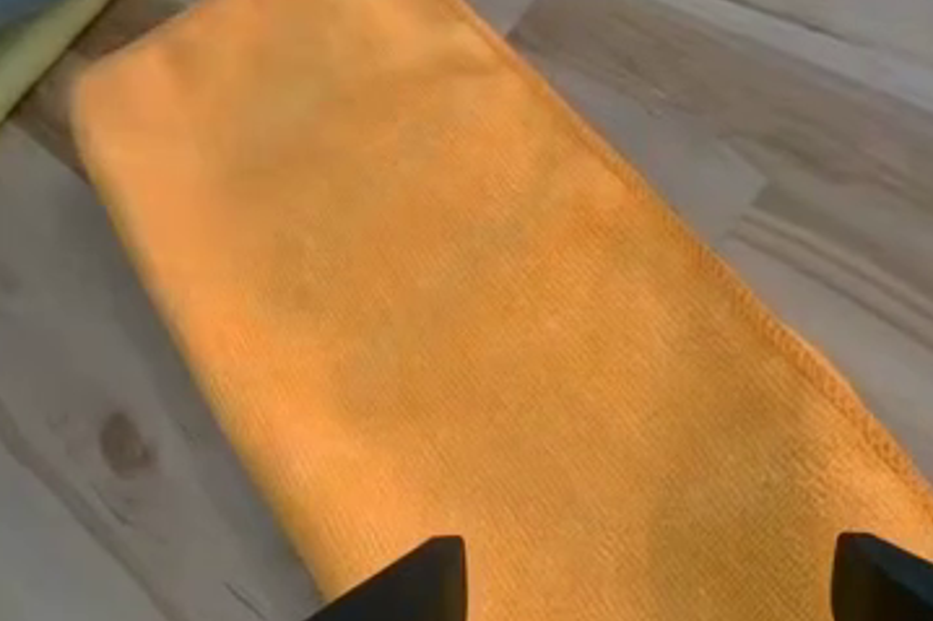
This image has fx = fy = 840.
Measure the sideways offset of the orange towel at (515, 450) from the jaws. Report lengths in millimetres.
Left 30 millimetres

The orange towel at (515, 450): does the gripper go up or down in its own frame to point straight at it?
Down

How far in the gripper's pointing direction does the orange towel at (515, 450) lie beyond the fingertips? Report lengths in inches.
5.2 inches

